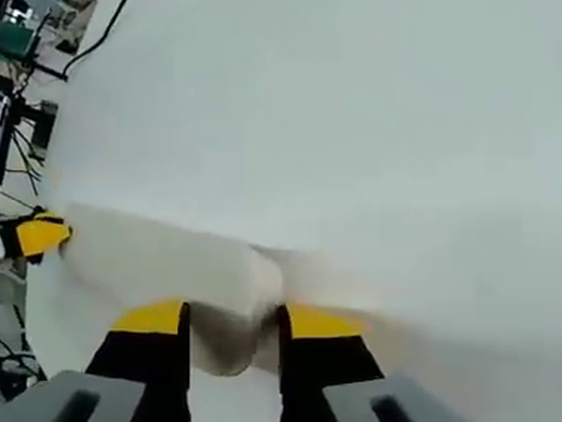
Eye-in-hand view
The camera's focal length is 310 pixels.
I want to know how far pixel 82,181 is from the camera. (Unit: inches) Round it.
The camera is 12 inches from pixel 82,181.
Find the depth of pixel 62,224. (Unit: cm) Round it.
The camera is 23 centimeters from pixel 62,224.
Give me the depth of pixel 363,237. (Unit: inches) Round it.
5 inches from the camera.
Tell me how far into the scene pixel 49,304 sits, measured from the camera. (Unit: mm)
Looks like 335 millimeters.
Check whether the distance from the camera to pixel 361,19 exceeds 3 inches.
yep
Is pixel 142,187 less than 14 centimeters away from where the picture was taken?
nope
